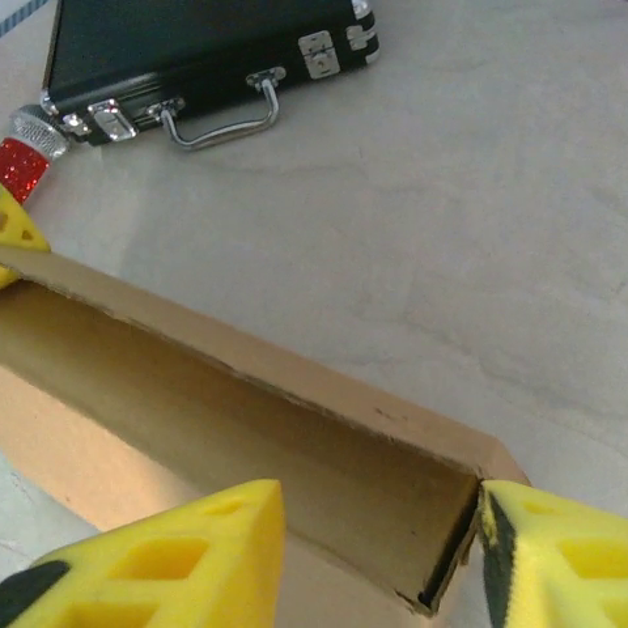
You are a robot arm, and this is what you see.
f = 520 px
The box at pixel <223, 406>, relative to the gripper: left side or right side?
Pretty sure it's left.
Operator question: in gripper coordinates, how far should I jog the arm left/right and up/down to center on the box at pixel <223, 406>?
It's 54 mm to the left and 34 mm down in the gripper's frame.
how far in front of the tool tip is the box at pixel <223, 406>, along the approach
About 78 mm, forward only.
